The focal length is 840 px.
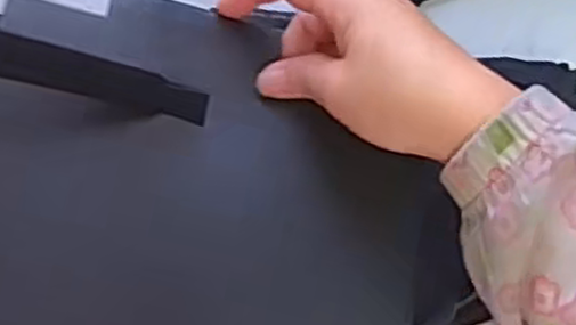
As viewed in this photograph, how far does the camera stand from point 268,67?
0.42m

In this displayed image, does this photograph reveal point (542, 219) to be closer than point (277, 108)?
Yes

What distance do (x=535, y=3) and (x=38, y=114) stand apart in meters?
0.35

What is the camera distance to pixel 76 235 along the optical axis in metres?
0.39

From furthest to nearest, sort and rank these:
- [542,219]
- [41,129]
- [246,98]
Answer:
[246,98]
[41,129]
[542,219]

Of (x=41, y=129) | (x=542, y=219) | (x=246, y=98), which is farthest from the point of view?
(x=246, y=98)

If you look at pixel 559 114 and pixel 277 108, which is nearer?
pixel 559 114

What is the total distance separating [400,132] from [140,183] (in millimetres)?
125

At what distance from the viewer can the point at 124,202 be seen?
39.7 centimetres

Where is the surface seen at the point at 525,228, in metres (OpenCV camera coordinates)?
(0.092, 0.026, 0.340)

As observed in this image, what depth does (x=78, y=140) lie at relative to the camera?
1.278 feet

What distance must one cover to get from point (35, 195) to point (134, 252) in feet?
0.18

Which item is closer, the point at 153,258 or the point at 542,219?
the point at 542,219

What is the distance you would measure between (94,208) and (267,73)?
110 millimetres

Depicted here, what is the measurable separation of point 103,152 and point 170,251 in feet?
0.19

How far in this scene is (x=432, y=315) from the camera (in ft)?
1.52

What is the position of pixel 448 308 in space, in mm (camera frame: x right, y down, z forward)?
(87, 80, 468)

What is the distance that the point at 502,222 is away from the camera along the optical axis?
34.3cm

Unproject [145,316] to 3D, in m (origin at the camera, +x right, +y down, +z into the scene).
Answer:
(-0.068, 0.074, 0.396)

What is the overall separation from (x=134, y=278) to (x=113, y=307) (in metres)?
0.02

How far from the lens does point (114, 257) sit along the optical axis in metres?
0.39

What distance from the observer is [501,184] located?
34.6 cm

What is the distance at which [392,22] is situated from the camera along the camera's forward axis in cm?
36.9
